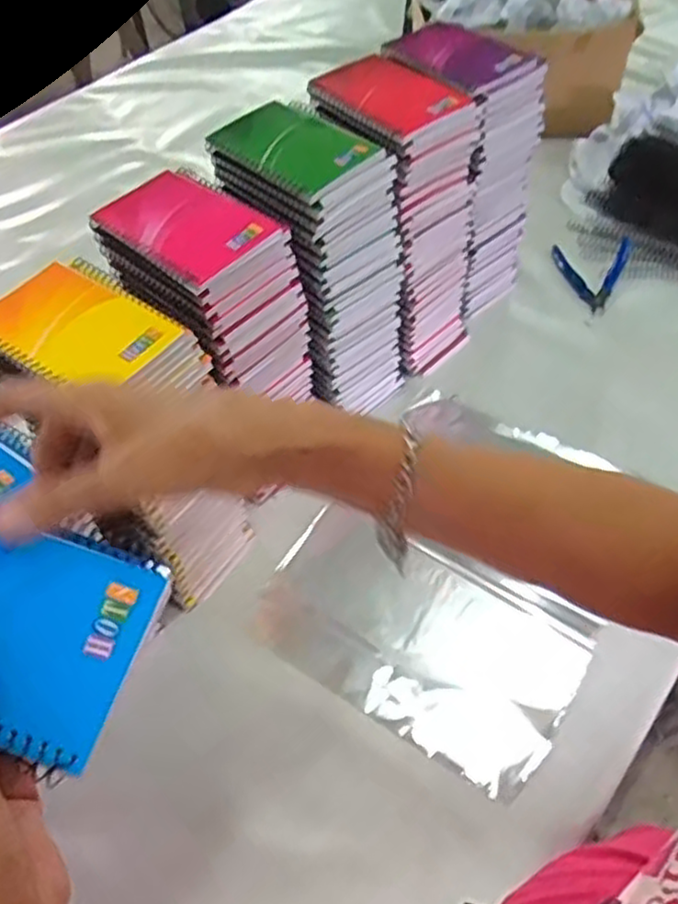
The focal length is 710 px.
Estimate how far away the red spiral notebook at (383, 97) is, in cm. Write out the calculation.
Endpoints: (320, 75), (455, 135)
Actual size: about 12.8 cm
Size in pixels = sqrt((455 - 320)^2 + (135 - 75)^2) = 148 px
Depth = focal length * actual size / size in pixels = 710 * 12.8 / 148 = 61.4 cm
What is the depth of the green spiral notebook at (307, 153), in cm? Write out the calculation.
Endpoints: (206, 139), (386, 154)
Actual size: about 14.3 cm
Size in pixels = sqrt((386 - 206)^2 + (154 - 139)^2) = 181 px
Depth = focal length * actual size / size in pixels = 710 * 14.3 / 181 = 56.1 cm
